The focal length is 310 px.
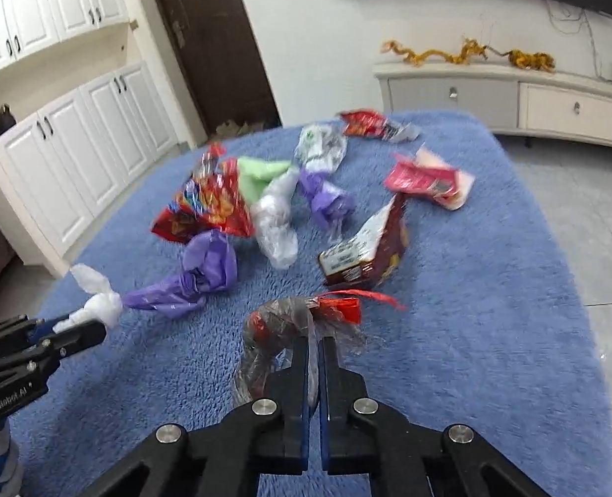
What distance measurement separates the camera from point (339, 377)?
0.305 ft

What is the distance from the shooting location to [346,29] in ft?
3.985

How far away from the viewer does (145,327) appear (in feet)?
0.743

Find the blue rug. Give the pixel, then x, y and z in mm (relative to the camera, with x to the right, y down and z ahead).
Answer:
[479,326], at (101, 44, 153)

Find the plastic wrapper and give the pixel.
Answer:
(286,326)

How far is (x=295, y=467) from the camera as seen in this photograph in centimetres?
6.4

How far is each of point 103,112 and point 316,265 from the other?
7.151 feet

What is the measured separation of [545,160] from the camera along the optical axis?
106.4 cm

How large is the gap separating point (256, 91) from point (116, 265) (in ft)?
7.167

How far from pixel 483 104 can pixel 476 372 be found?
1.328m

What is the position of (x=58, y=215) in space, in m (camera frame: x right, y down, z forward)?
(-1.461, -0.223, 1.358)

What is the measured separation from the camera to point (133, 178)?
194.1 centimetres

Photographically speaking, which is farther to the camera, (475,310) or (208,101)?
(208,101)

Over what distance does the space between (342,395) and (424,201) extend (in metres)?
0.209

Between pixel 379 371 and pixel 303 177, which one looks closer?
pixel 379 371

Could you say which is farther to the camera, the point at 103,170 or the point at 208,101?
the point at 208,101

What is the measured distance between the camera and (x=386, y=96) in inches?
45.71

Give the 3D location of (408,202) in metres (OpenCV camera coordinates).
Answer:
(0.090, -0.041, 0.257)

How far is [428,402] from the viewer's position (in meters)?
0.131
